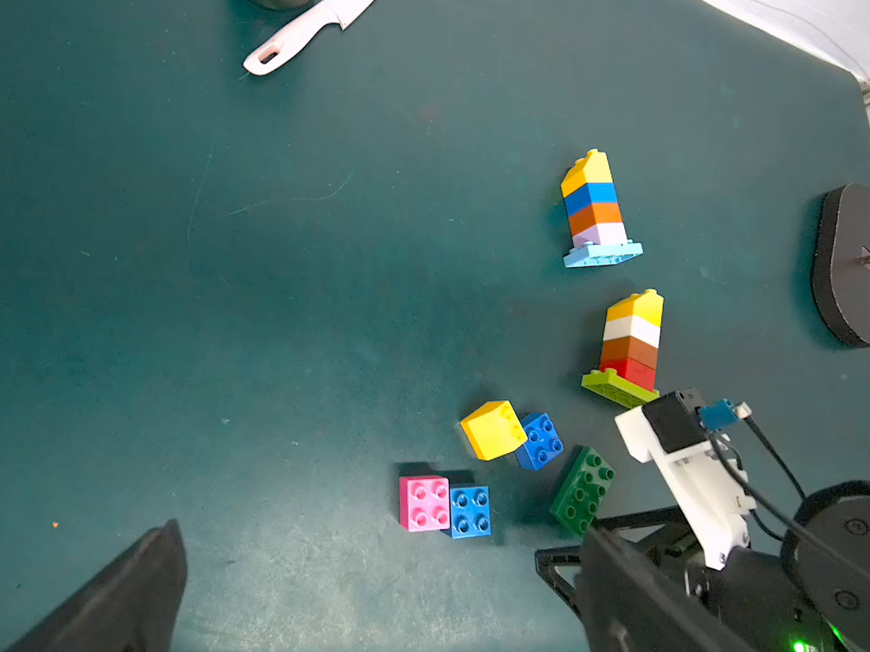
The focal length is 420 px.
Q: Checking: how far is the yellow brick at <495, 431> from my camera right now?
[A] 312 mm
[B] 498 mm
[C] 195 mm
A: [A]
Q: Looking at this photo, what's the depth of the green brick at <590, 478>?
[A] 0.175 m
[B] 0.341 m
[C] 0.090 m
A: [B]
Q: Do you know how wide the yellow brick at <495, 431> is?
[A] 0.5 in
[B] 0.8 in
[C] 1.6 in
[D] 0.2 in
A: [C]
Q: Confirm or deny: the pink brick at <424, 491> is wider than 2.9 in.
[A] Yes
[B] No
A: [B]
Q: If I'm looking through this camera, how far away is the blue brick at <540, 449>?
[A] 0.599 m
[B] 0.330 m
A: [B]
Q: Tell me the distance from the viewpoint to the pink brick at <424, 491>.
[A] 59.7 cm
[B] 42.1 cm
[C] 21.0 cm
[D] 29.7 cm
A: [D]
